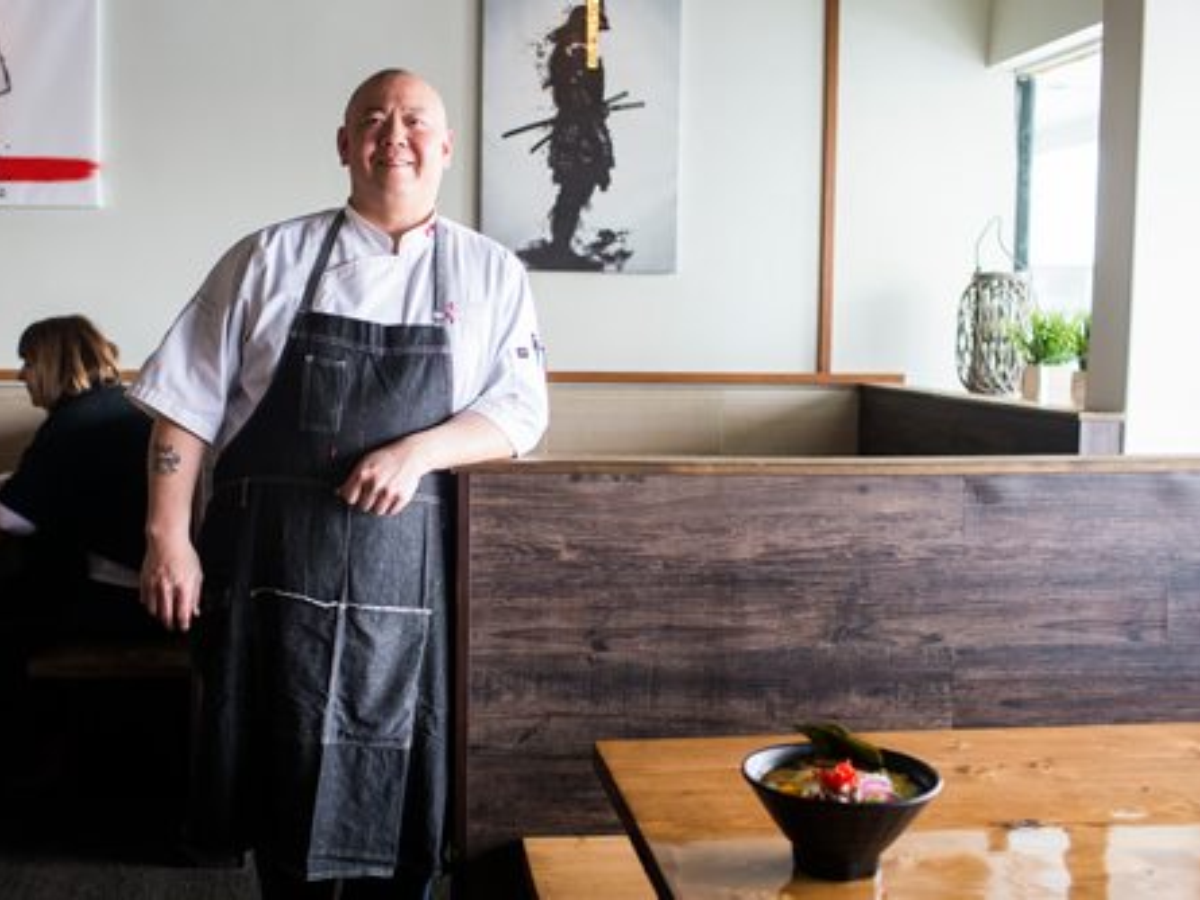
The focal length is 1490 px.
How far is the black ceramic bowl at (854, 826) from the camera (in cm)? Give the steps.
Edge pixels: (743, 780), (942, 780)
Physical size ≈ 18.4 cm
Size in the image = 942 - 743 = 199 px
Depth = focal length * physical size / size in the image = 1490 * 18.4 / 199 = 137.8 cm
